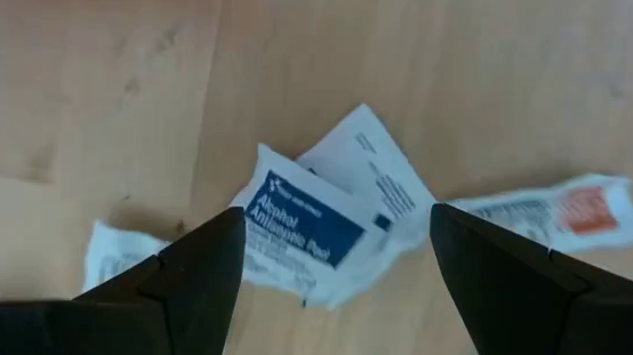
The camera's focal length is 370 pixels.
Question: If a robot mixed up left and right and fetched what it thought was the right one of the white packet located at 578,216 and the small packet located at 317,234 in this image, which would it bring, the white packet located at 578,216 or the small packet located at 317,234?
Answer: the small packet

Question: After a top-bottom mirror of this image, would the white packet located at 578,216 sit in the left or right half?
Answer: right

